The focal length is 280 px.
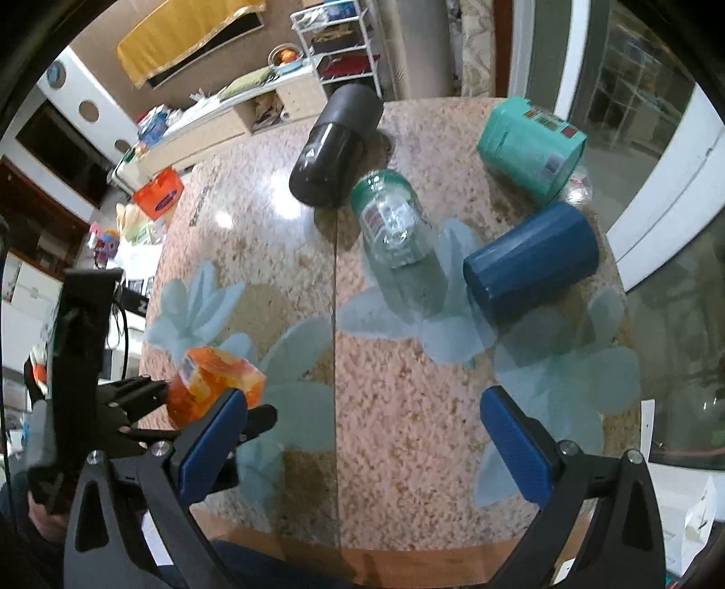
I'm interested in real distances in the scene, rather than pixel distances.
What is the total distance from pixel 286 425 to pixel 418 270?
0.200 meters

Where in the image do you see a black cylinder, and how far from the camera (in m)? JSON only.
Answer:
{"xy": [335, 145], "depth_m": 0.262}

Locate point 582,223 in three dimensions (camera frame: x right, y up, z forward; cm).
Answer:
(17.8, 7.0, 16.9)

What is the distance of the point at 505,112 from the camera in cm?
19.6

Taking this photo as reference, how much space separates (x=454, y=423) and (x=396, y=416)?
0.051 m

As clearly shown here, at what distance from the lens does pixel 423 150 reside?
12.51 inches

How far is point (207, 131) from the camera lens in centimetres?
142.3

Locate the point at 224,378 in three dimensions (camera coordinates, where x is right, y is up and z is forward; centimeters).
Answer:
(-9.0, -4.5, 15.8)

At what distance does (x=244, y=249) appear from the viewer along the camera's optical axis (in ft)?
1.074

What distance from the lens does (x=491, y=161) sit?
0.792ft

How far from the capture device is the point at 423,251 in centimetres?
25.4

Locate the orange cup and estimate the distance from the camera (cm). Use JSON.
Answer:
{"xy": [213, 385], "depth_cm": 15.2}

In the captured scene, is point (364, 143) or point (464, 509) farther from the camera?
point (364, 143)

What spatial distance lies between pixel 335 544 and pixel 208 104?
2.251 metres

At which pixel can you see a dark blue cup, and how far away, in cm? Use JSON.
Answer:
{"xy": [530, 258], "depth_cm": 18.6}

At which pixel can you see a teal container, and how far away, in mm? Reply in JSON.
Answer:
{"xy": [530, 145], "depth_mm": 193}

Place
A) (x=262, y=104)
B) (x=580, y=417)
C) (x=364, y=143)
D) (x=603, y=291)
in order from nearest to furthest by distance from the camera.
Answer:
1. (x=580, y=417)
2. (x=603, y=291)
3. (x=364, y=143)
4. (x=262, y=104)

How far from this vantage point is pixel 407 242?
0.232m

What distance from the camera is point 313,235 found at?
30.9 cm

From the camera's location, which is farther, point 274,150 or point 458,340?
point 274,150

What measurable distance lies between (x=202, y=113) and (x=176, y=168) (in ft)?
2.190

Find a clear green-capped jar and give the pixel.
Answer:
(394, 222)
